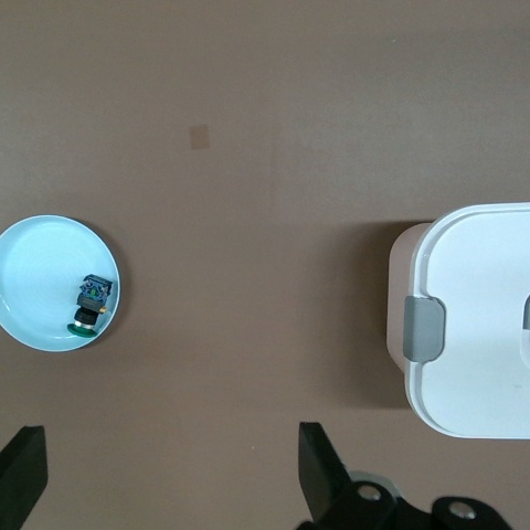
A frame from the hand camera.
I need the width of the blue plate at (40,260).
18.7 cm.

